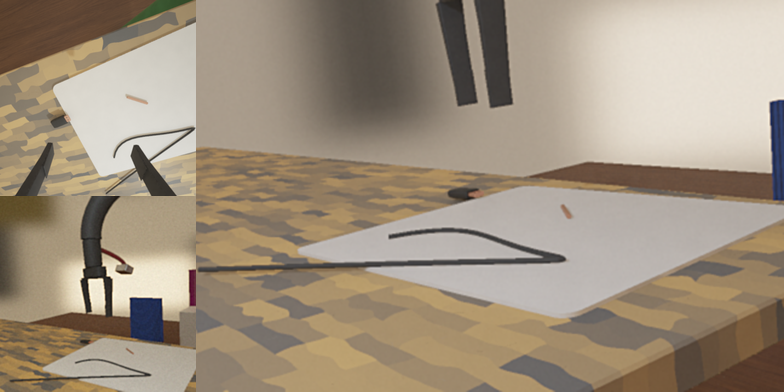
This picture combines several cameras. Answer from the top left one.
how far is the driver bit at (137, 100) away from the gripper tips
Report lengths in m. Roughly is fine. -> 0.14 m
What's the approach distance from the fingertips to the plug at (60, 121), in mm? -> 87 mm
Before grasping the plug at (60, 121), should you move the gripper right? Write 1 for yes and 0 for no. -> 0
